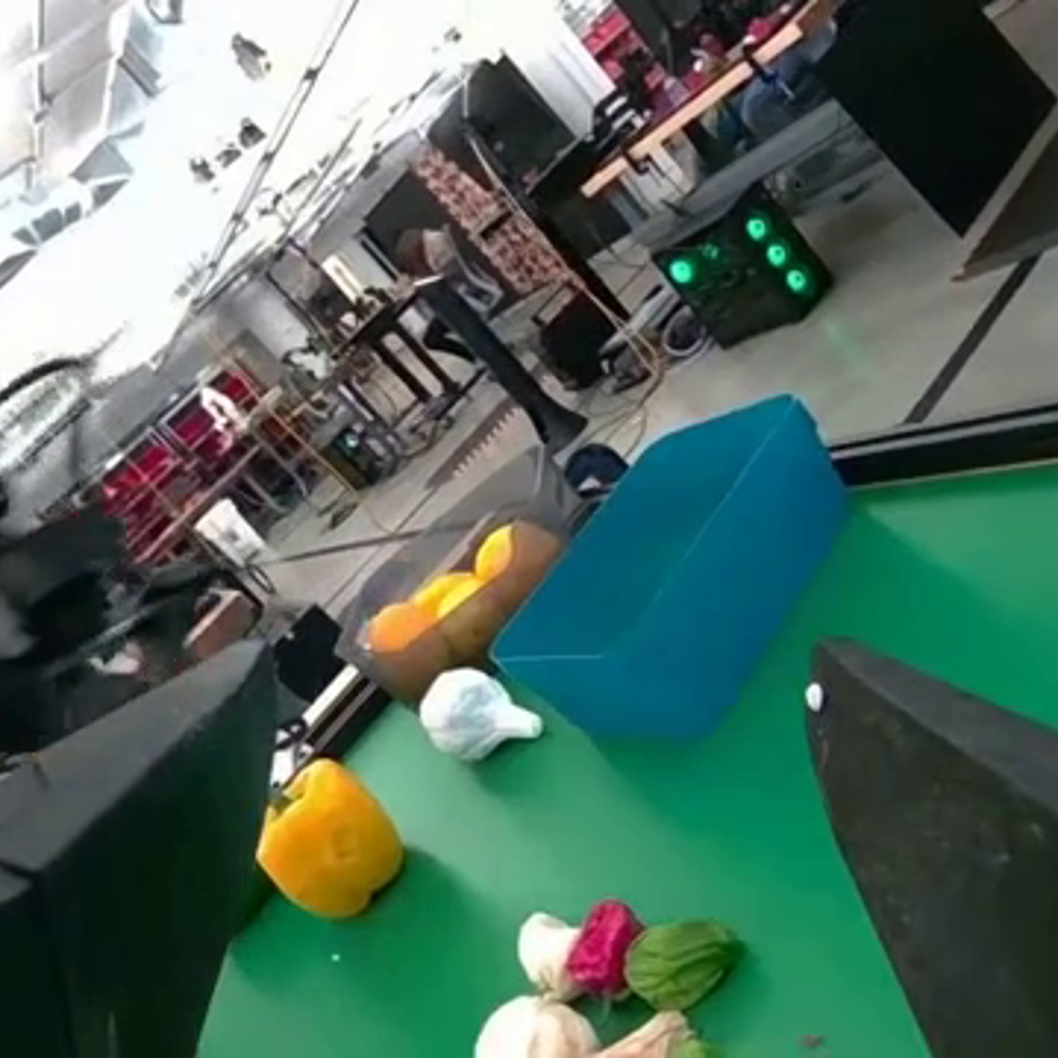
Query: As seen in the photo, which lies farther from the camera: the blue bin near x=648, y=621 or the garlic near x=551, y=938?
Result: the blue bin
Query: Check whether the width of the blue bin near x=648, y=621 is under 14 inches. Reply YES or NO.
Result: YES
